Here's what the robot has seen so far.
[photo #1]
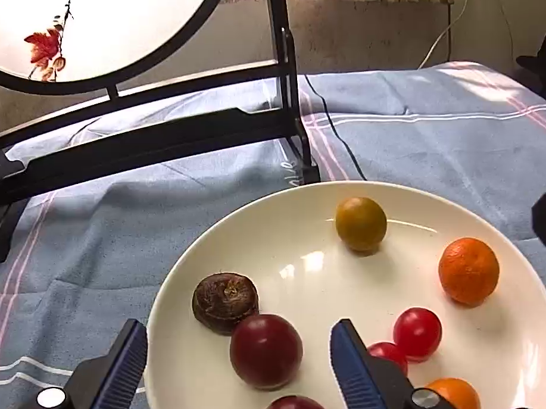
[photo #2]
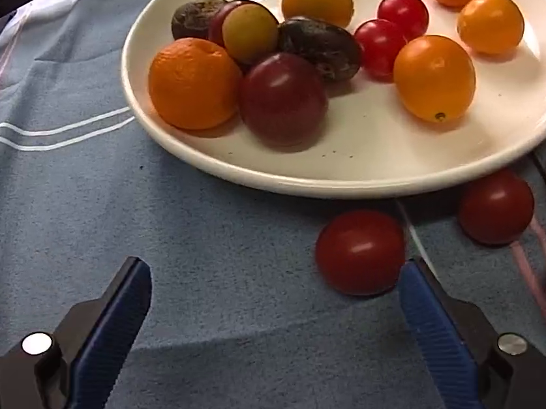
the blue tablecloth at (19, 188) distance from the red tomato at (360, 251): 19 cm.
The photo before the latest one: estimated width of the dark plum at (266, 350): 4 cm.
